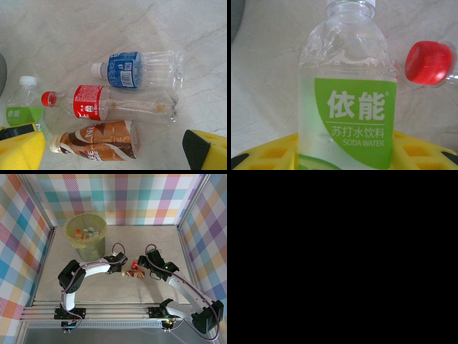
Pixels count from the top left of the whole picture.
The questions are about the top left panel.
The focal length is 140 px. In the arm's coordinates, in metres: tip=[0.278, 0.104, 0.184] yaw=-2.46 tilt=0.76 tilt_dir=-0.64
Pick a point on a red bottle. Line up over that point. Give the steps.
Red bottle: at (107, 106)
Where the gripper would land: (132, 130)
Gap right in the image ≈ -0.039 m
Gap up in the image ≈ 0.037 m
Image right, in the arm's axes = (cos(yaw), sin(yaw)) = (cos(-2.46), sin(-2.46)) = (-0.777, -0.630)
Image up, in the arm's axes = (-sin(yaw), cos(yaw)) = (0.630, -0.777)
Move = gap right · image right + gap up · image up = -0.039 · (-0.777, -0.630) + 0.037 · (0.630, -0.777) = (0.054, -0.004) m
Target = tip + move = (0.278, 0.104) + (0.054, -0.004) = (0.332, 0.100) m
Length of the move = √(0.054² + (-0.004)²) = 0.054 m
Lined up already (within 0.02 m)? 0.054 ≥ 0.02, so no
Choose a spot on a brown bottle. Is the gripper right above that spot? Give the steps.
Brown bottle: at (98, 143)
Where the gripper would land: (132, 130)
Gap right in the image ≈ -0.053 m
Gap up in the image ≈ -0.019 m
Image right, in the arm's axes = (cos(yaw), sin(yaw)) = (cos(-2.46), sin(-2.46)) = (-0.777, -0.630)
Image up, in the arm's axes = (-sin(yaw), cos(yaw)) = (0.630, -0.777)
Move = gap right · image right + gap up · image up = -0.053 · (-0.777, -0.630) + (-0.019) · (0.630, -0.777) = (0.029, 0.048) m
Target = tip + move = (0.278, 0.104) + (0.029, 0.048) = (0.307, 0.152) m
Length of the move = √(0.029² + 0.048²) = 0.056 m
Lined up (within 0.02 m)? 0.056 ≥ 0.02, so no
